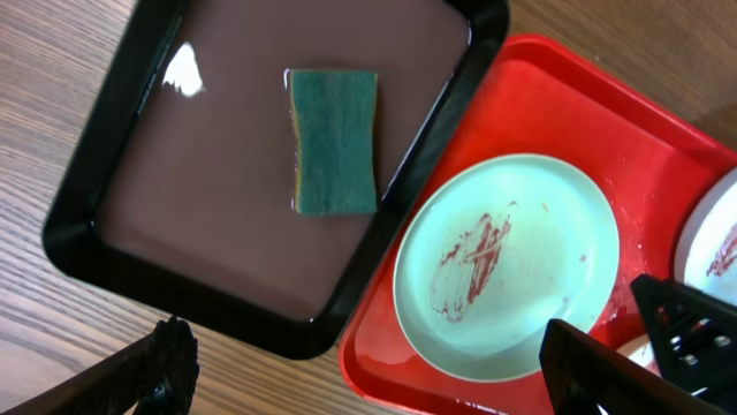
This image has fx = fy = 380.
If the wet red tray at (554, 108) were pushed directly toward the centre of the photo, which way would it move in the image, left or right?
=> Left.
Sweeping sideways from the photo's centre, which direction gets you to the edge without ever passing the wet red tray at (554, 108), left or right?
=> Left.
